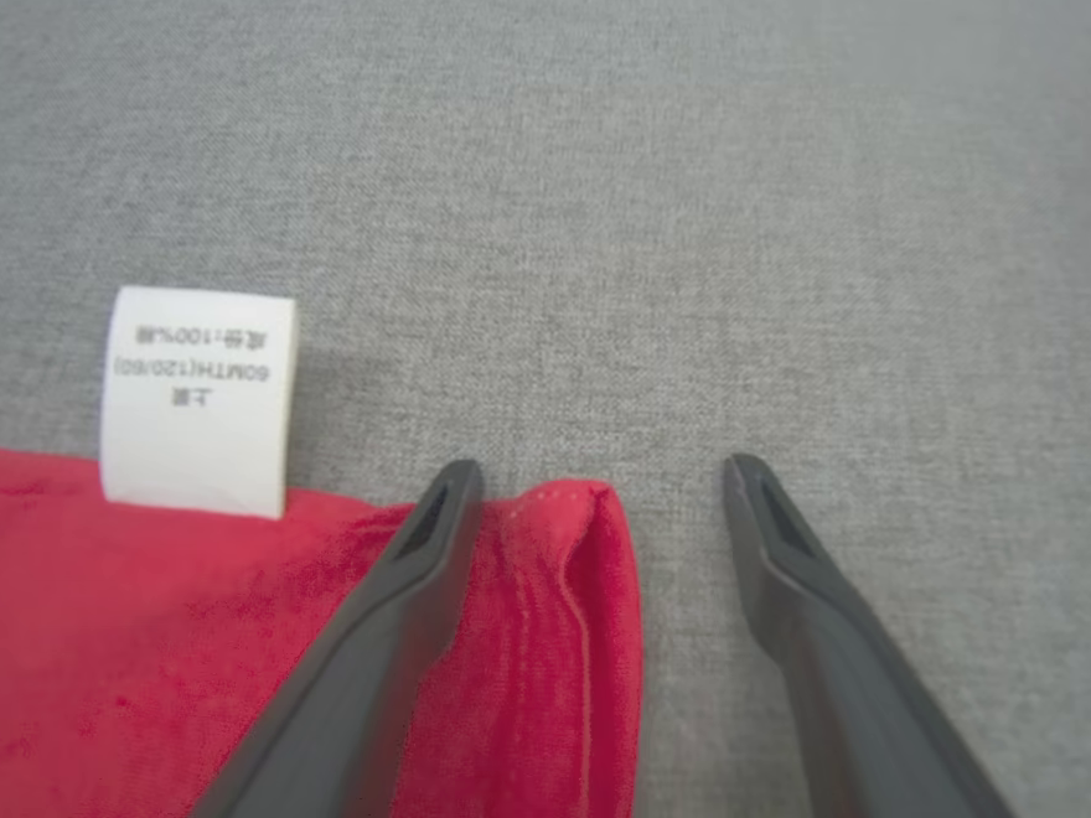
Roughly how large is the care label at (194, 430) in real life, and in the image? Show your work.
Physical size ≈ 3.3 cm
Edges: (188, 508), (206, 291)
Size in pixels = √((206 - 188)² + (508 - 291)²) = 218 px
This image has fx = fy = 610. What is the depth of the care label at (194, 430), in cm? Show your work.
Distance = focal length · physical size / size in pixels = 610 · 3.3 / 218 = 9.2 cm
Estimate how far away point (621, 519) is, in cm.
9.1
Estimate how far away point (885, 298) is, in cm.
11.3
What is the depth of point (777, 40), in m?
0.151
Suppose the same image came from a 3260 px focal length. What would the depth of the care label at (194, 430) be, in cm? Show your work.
Distance = focal length · physical size / size in pixels = 3260 · 3.3 / 218 = 49.3 cm
